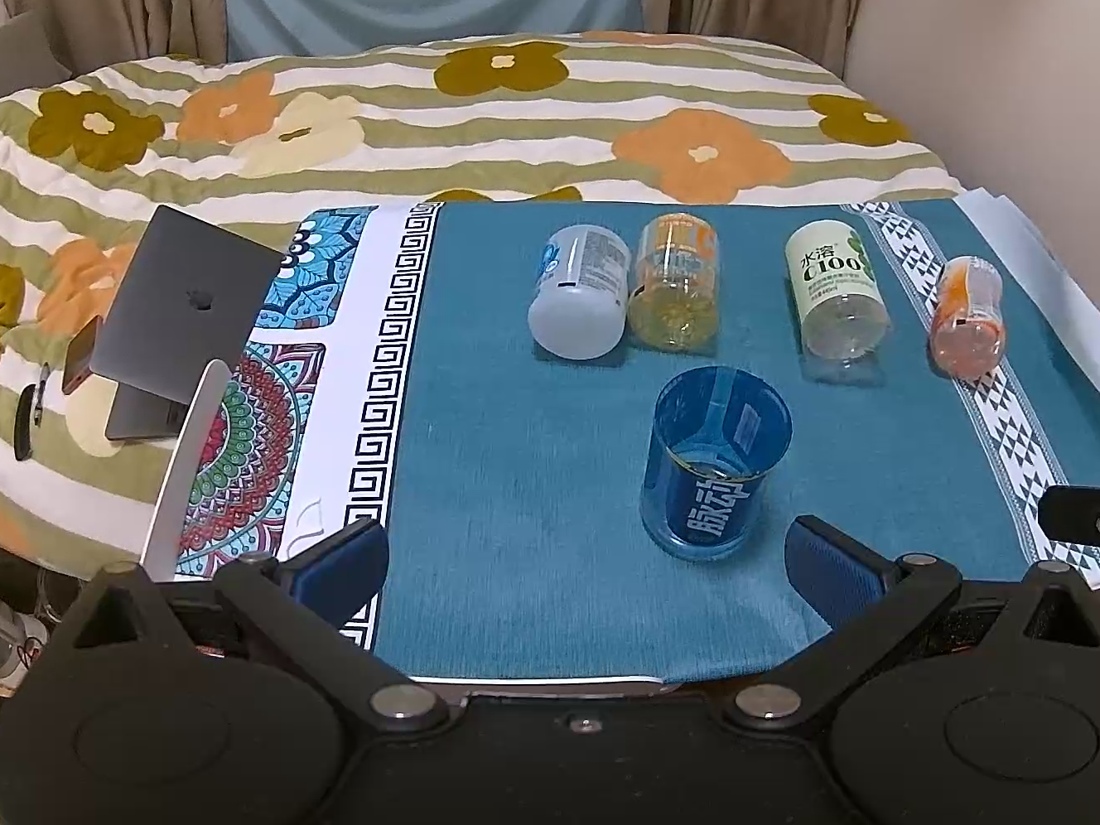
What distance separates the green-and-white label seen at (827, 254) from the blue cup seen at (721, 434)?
16.7 cm
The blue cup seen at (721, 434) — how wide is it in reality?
5.3 cm
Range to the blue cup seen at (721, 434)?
31.9 cm
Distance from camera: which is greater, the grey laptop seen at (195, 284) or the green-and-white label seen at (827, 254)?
the grey laptop
